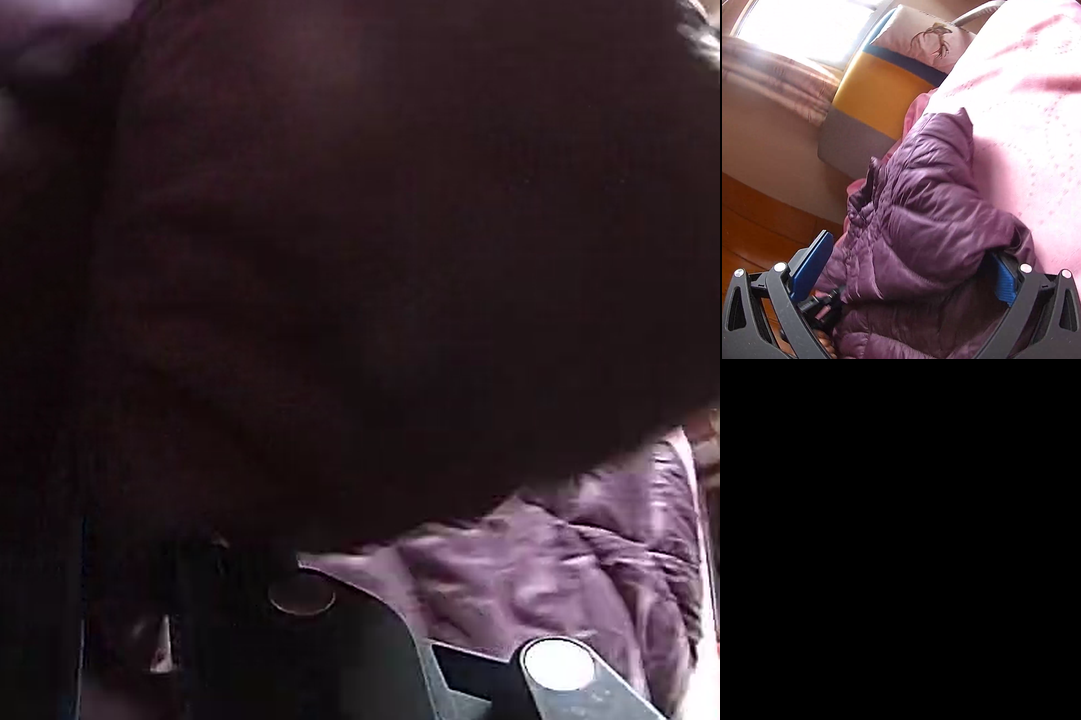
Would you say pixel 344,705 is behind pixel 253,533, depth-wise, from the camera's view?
No
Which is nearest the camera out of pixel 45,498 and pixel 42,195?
Pixel 45,498
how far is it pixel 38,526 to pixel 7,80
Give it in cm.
Around 8.9cm
